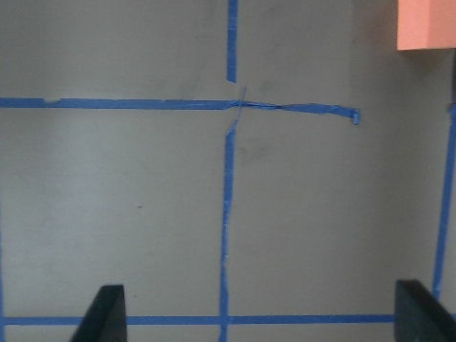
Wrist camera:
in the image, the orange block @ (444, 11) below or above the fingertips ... above
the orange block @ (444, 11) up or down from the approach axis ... up
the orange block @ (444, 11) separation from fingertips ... 337 millimetres
